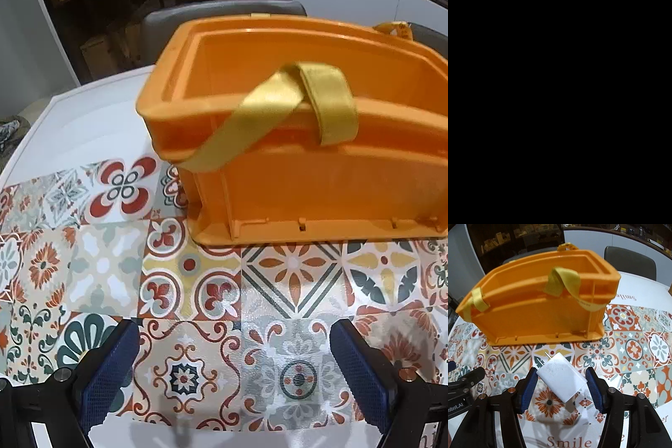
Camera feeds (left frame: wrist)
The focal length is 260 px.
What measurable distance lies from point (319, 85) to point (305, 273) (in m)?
0.158

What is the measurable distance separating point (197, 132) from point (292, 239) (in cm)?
13.1

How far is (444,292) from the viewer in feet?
0.594

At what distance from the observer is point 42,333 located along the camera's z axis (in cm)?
20.5

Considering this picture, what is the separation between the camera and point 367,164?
0.139 meters

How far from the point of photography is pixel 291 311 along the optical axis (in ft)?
0.644

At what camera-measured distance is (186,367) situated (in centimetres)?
18.2

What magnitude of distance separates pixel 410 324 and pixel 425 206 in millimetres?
109

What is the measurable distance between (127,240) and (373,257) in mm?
242

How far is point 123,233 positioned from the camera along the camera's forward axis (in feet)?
0.831

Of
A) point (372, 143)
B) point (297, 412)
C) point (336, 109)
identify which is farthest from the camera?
point (297, 412)

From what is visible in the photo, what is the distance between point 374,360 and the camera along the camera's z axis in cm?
7.0

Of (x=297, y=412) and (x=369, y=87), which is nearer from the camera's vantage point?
(x=297, y=412)

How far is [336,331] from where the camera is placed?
100 millimetres

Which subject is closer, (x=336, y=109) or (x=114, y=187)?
(x=336, y=109)

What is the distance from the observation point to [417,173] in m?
0.138

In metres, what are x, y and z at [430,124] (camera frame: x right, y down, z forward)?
(0.108, -0.057, 0.096)

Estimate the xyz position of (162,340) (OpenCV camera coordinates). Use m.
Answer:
(-0.052, 0.097, 0.194)

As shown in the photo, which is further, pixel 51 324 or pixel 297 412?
pixel 51 324

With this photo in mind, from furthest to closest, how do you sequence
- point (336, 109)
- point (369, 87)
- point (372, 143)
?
point (369, 87) > point (372, 143) > point (336, 109)

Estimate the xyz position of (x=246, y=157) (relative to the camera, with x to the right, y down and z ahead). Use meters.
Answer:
(0.012, -0.036, 0.136)

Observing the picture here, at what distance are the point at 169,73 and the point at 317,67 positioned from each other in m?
0.086

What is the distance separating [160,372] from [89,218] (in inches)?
7.36
